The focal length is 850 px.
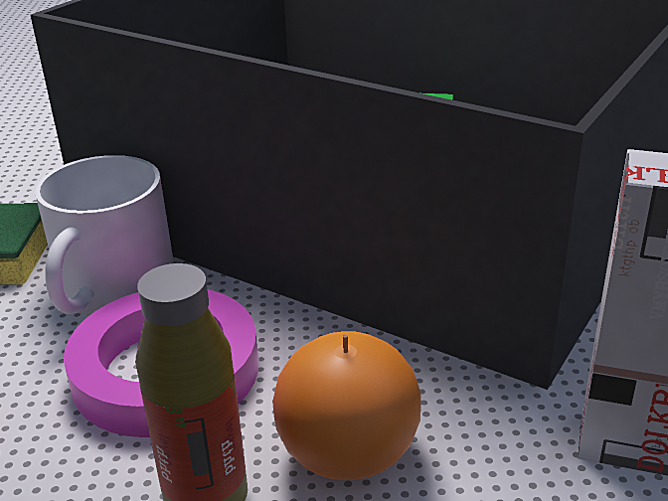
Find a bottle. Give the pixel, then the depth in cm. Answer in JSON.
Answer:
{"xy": [189, 389], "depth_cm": 38.8}

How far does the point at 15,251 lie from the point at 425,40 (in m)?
0.403

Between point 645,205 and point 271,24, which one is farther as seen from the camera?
point 271,24

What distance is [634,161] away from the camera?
390mm

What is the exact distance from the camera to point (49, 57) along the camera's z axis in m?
0.618

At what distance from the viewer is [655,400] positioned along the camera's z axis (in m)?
0.430

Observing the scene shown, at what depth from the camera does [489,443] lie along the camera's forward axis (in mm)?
478

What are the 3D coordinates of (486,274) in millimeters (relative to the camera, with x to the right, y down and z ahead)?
(89, 14, 497)

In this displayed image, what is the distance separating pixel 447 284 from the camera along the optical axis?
51.7cm

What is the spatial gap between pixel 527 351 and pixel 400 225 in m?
0.107

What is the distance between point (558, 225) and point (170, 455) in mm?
232

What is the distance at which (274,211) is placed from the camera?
568mm

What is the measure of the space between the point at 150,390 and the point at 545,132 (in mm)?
232

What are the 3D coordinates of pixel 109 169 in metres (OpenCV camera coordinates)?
(-0.160, -0.058, 0.616)

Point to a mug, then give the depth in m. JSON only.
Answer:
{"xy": [101, 235], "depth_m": 0.555}

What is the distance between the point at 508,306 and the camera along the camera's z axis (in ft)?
1.640

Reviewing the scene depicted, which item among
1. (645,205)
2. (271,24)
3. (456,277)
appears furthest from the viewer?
(271,24)

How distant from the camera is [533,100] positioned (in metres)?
0.751
